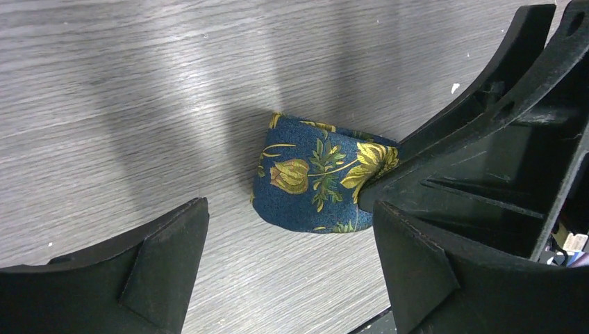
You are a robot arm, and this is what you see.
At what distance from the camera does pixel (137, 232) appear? Its depth is about 9.8 cm.
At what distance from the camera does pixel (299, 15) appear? Its depth is about 17.1 cm.
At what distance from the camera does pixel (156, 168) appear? Its depth is about 15.8 cm.
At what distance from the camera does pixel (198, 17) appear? Its depth is about 14.8 cm.
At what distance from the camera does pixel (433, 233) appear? Its depth is about 9.7 cm.
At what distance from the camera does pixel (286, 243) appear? Its depth is about 21.1 cm.
